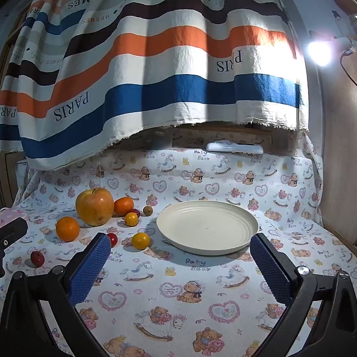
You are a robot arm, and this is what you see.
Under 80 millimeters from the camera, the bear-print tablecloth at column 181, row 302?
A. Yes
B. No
B

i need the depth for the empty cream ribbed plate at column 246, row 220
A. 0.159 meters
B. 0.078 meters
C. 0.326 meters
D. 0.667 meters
C

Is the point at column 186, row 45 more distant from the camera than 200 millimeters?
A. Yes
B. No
A

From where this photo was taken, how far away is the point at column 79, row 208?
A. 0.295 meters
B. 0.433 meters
A

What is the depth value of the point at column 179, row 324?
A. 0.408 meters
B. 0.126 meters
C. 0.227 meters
B

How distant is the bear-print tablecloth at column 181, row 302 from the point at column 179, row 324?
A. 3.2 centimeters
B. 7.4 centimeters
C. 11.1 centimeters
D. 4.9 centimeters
A

